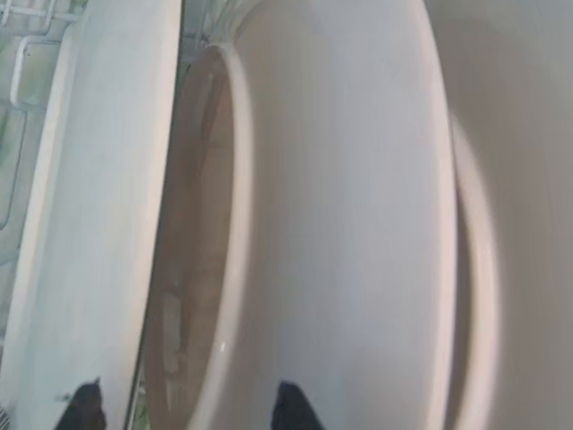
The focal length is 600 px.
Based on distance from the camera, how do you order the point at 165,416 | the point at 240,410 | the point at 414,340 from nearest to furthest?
the point at 414,340 → the point at 240,410 → the point at 165,416

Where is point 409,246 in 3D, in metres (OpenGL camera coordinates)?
(0.019, -0.004, -0.108)

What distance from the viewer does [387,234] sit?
0.110m

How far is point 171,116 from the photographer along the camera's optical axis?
11.1 centimetres

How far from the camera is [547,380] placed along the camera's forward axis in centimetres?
14.0

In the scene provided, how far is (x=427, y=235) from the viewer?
10.6 cm

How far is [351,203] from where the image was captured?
11.7 centimetres

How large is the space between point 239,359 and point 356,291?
0.036m

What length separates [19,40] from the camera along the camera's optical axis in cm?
29.1

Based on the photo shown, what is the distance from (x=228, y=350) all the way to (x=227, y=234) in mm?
23

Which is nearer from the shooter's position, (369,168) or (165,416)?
(369,168)

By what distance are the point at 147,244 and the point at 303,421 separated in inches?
1.45

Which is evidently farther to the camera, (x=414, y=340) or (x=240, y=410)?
(x=240, y=410)

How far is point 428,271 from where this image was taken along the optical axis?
105 mm

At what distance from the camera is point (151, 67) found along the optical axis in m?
0.113

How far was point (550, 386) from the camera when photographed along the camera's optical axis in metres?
0.140

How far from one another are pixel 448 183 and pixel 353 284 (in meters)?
0.024

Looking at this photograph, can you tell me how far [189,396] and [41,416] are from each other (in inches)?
1.49

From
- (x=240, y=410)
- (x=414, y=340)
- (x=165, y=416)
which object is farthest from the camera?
(x=165, y=416)

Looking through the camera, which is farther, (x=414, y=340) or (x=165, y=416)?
(x=165, y=416)

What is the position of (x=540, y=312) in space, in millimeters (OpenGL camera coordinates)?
(51, -17, -142)

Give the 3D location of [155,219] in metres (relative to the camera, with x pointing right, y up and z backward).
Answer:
(-0.024, 0.000, -0.108)
